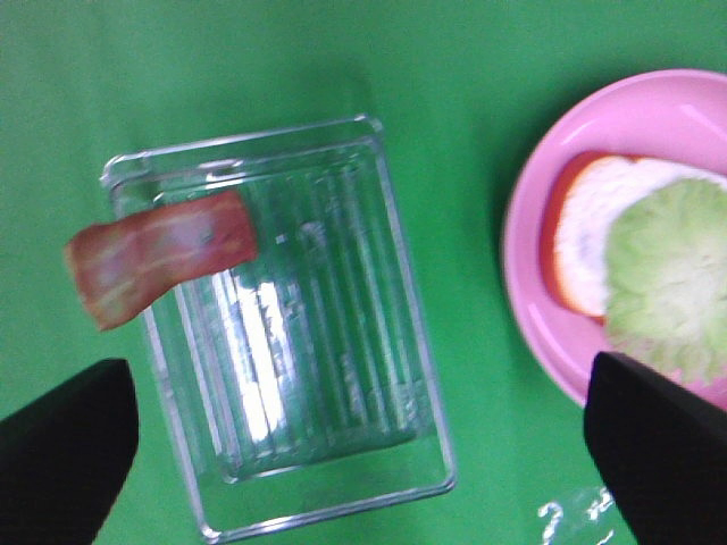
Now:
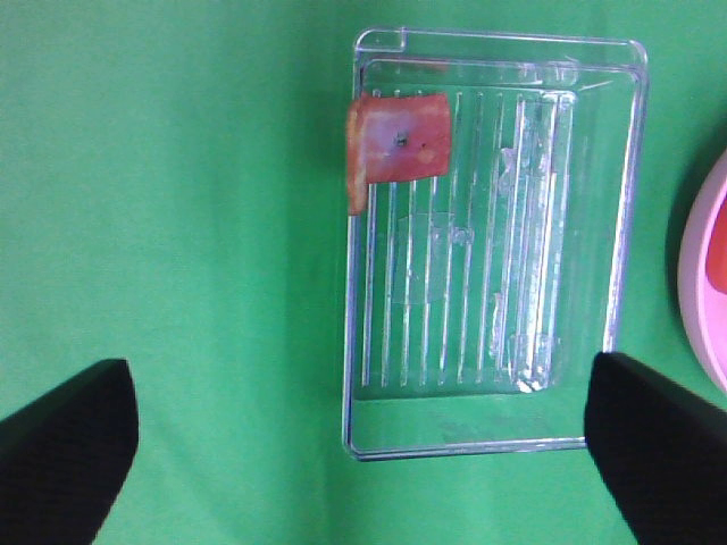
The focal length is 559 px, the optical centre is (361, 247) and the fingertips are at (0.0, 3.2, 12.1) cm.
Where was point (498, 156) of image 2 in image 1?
[304, 230]
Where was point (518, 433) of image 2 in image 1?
[379, 489]
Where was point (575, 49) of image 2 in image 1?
[311, 133]
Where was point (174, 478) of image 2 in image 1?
out of view
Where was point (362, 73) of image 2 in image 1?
[114, 197]
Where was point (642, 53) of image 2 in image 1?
[375, 124]
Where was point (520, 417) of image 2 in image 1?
[386, 471]
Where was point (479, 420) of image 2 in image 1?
[346, 482]
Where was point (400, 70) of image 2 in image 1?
[167, 183]
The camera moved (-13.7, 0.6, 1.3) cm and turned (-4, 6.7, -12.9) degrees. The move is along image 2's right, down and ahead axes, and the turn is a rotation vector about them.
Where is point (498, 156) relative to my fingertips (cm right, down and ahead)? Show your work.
Same point in image 1: (304, 230)
Lens distortion: small
With the camera's turn undone = (304, 230) rotated by (4, -6.7, 12.9) degrees = (247, 170)
Shift in x = 247 - 498 = -251 px
Pixels from centre = 247 - 361 = -114 px
Depth = (focal length * move right - pixels from centre * move ahead) / shift = (559 * (-13.7) - (-114) * 1.3) / (-251) = (-7658.3 - (-148.2)) / (-251) = -7510.1 / (-251) = 29.9 cm
Right of the camera = (x - centre x) * depth / focal length = (498 - 361) * 29.9 / 559 = 7.3 cm
Down from the camera = (y - centre y) * depth / focal length = (156 - 247) * 29.9 / 559 = -4.9 cm
Offset = (right, down, depth) - fingertips = (7.3, -4.9, 29.9) - (0.0, 3.2, 12.1) = (7.3, -8.1, 17.8) cm
Between the fingers? no
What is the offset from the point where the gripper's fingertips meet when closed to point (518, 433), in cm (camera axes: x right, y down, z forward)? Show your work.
Same point in image 1: (379, 489)
Lens distortion: small
With the camera's turn undone = (379, 489) rotated by (4, -6.7, 12.9) degrees = (265, 437)
Shift in x = 265 - 518 = -253 px
Pixels from centre = 265 - 361 = -96 px
Depth = (focal length * move right - pixels from centre * move ahead) / shift = (559 * (-13.7) - (-96) * 1.3) / (-253) = (-7658.3 - (-124.8)) / (-253) = -7533.5 / (-253) = 29.8 cm
Right of the camera = (x - centre x) * depth / focal length = (518 - 361) * 29.8 / 559 = 8.4 cm
Down from the camera = (y - centre y) * depth / focal length = (433 - 247) * 29.8 / 559 = 9.9 cm
Offset = (right, down, depth) - fingertips = (8.4, 9.9, 29.8) - (0.0, 3.2, 12.1) = (8.4, 6.7, 17.7) cm
Between the fingers? no
